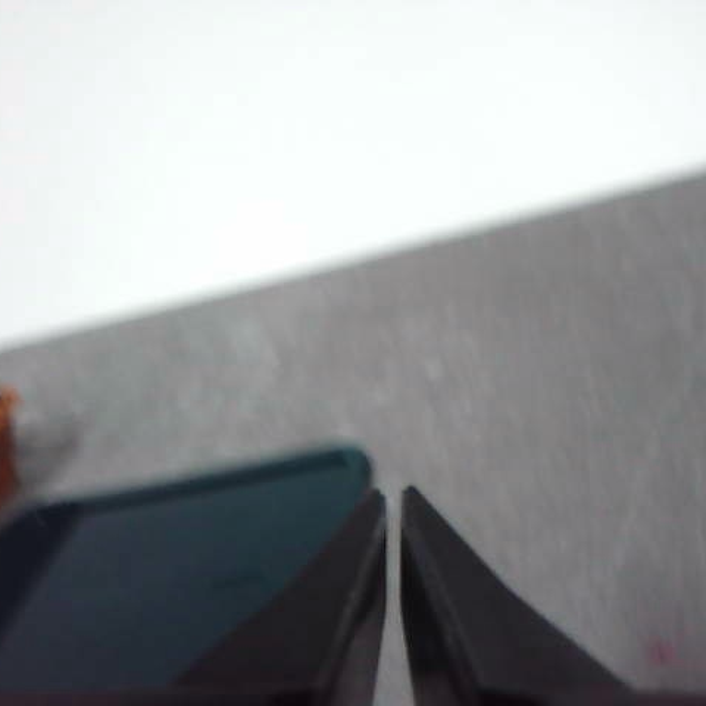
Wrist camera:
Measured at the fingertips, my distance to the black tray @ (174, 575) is 298 mm.
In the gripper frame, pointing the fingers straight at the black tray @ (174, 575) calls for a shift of 122 mm left and 183 mm down.
